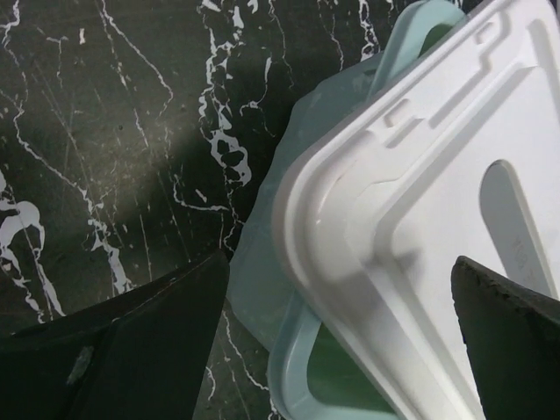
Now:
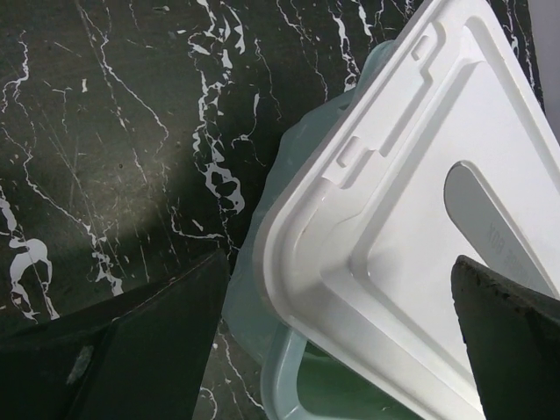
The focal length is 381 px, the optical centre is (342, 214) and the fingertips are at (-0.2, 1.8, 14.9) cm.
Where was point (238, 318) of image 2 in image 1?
[241, 295]
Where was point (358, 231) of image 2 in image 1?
[391, 201]
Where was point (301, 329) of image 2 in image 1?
[319, 311]
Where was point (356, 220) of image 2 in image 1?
[392, 186]
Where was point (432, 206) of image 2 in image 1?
[466, 198]
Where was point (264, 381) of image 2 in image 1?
[272, 367]
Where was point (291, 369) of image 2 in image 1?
[302, 355]
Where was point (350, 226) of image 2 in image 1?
[384, 191]
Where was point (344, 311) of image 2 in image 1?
[366, 293]
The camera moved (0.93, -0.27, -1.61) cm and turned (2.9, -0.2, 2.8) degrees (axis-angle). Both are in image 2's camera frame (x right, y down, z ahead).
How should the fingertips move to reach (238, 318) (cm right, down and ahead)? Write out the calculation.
Same point in image 1: (241, 295)
Lens distortion: small
Corrected for the turn = (241, 295) rotated by (-2.9, 0.2, -2.8) degrees = (246, 320)
Disparity in x = 246 - 238 = 8 px, too small to triangulate
Depth ~ 27.7 cm
Right of the camera = (x - centre x) * depth / focal length = (238 - 342) * 27.7 / 381 = -7.6 cm
Down from the camera = (y - centre y) * depth / focal length = (318 - 214) * 27.7 / 381 = 7.6 cm
Offset = (right, down, depth) - fingertips = (-7.6, 7.6, 27.7) - (-0.2, 1.8, 14.9) = (-7.4, 5.8, 12.8) cm
Between the fingers? no
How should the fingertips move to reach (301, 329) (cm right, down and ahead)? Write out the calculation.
Same point in image 1: (319, 311)
Lens distortion: small
Corrected for the turn = (319, 311) rotated by (-2.9, 0.2, -2.8) degrees = (325, 333)
Disparity in x = 325 - 301 = 24 px
Pixels from centre = 325 - 342 = -17 px
Depth = (focal length * move right - pixels from centre * move ahead) / disparity = (381 * 0.93 - (-17) * (-1.61)) / 24 = (354.33 - 27.37) / 24 = 326.96 / 24 = 13.6 cm
Right of the camera = (x - centre x) * depth / focal length = (301 - 342) * 13.6 / 381 = -1.5 cm
Down from the camera = (y - centre y) * depth / focal length = (329 - 214) * 13.6 / 381 = 4.1 cm
Offset = (right, down, depth) - fingertips = (-1.5, 4.1, 13.6) - (-0.2, 1.8, 14.9) = (-1.3, 2.3, -1.3) cm
Between the fingers? maybe
